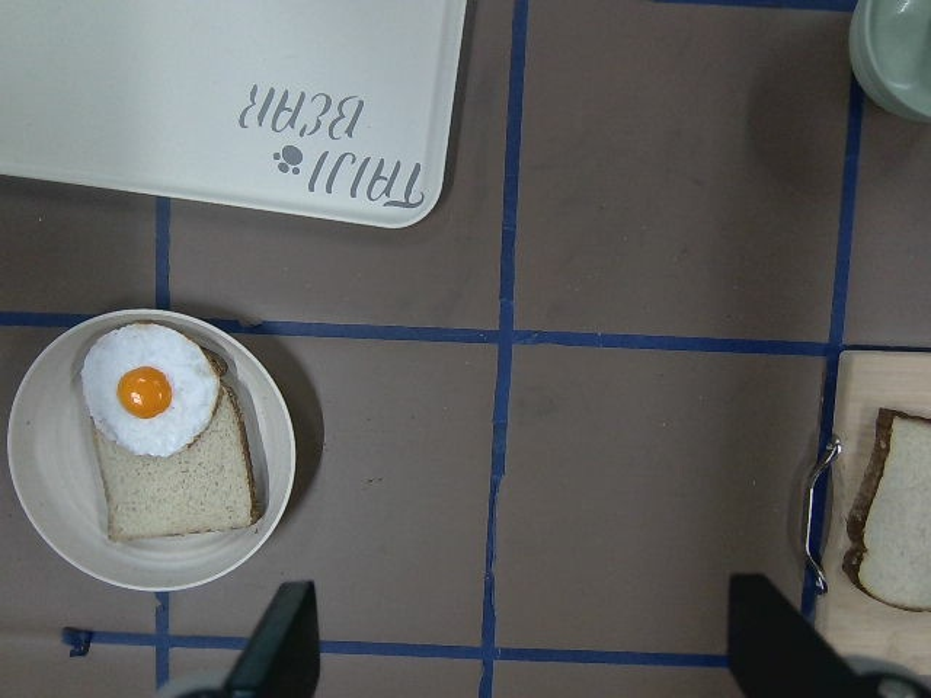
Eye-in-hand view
Query: Should the camera swing right or left to carry the fried egg at (150, 381) away from the centre of the view?
A: right B: left
Result: A: right
Query: To measure how far the fried egg at (150, 381) is from the gripper, holding the tape's zero end at the fried egg at (150, 381), which way would the tape run as seen from the camera, right or left?
A: right B: left
Result: A: right
